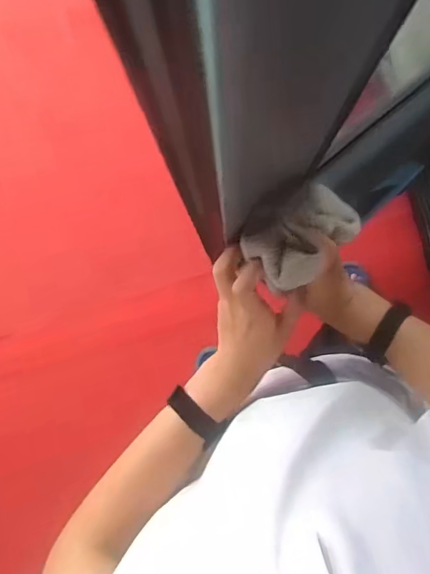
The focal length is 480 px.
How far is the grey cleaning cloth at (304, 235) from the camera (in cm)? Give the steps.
Edge pixels: (264, 280), (351, 206)
Real span ≈ 10.7 cm
Span in pixels = √((351 - 264)² + (280 - 206)²) = 114 px
Distance = focal length × real span / span in pixels = 480 × 10.7 / 114 = 45.1 cm
